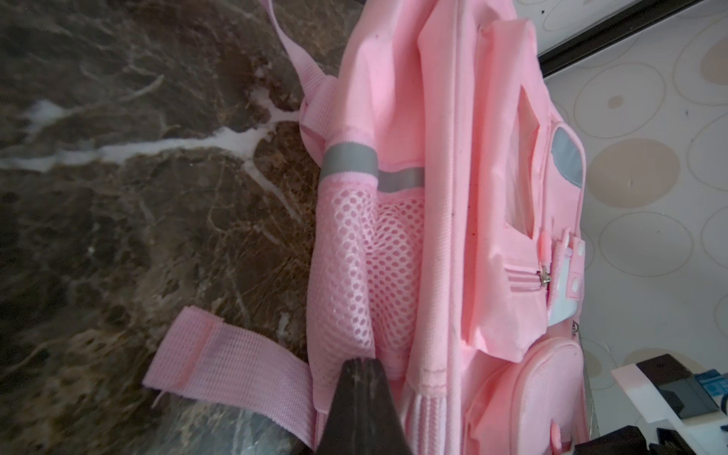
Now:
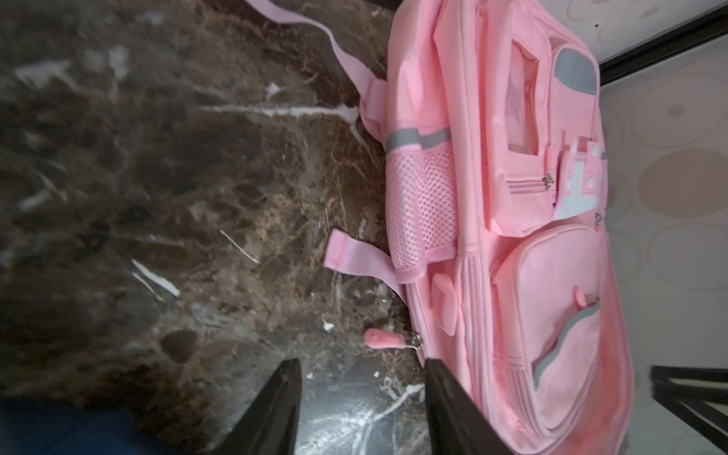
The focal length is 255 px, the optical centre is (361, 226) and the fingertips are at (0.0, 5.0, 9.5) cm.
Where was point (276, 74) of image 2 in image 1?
[60, 81]
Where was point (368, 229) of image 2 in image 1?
[293, 329]
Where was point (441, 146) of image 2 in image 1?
[406, 193]
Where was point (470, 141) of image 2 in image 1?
[452, 193]
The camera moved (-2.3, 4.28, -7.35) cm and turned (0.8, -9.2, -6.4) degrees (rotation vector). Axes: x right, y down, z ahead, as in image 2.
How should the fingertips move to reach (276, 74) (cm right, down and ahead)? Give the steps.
In image 1: (60, 81)
Lens distortion: small
With the camera's turn undone = (60, 81) rotated by (-0.8, 9.2, 6.4) degrees = (159, 81)
Parallax in x = 159 - 276 = -117 px
Pixels from centre = 159 - 361 = -202 px
Depth = (focal length * move right - pixels from centre * move ahead) / parallax = (255 * (-2.3) - (-202) * (-7.35)) / (-117) = (-586.5 - 1484.7) / (-117) = -2071.2 / (-117) = 17.7 cm
Right of the camera ~ -5.9 cm
Down from the camera ~ -9.9 cm
Offset = (right, down, depth) - fingertips = (-5.9, -9.9, 17.7) - (0.0, 5.0, 9.5) = (-5.9, -14.9, 8.2) cm
Between the fingers? no
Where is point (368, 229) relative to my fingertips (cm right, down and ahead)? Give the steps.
In image 1: (293, 329)
Lens distortion: small
With the camera's turn undone = (293, 329) rotated by (-0.8, 9.2, 6.4) degrees = (324, 324)
Parallax in y = 324 - 229 = 95 px
Pixels from centre = 324 - 226 = 98 px
Depth = (focal length * move down - pixels from centre * move ahead) / parallax = (255 * 4.28 - 98 * (-7.35)) / 95 = (1091.4 - (-720.3)) / 95 = 1811.7 / 95 = 19.1 cm
Right of the camera = (x - centre x) * depth / focal length = (368 - 361) * 19.1 / 255 = 0.5 cm
Down from the camera = (y - centre y) * depth / focal length = (229 - 226) * 19.1 / 255 = 0.2 cm
Offset = (right, down, depth) - fingertips = (0.5, 0.2, 19.1) - (0.0, 5.0, 9.5) = (0.5, -4.8, 9.6) cm
Between the fingers? no
